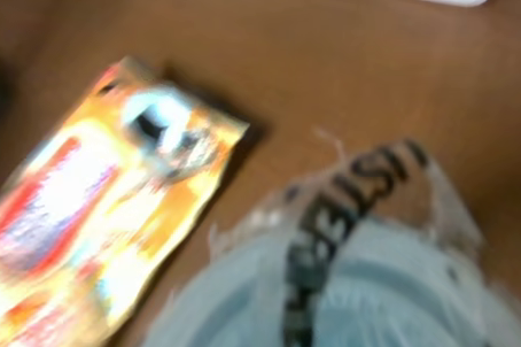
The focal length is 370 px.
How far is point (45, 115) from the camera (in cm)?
34.7
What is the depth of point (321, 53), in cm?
26.8
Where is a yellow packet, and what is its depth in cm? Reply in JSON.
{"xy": [86, 221], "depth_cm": 22.9}
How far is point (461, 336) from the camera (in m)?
0.18
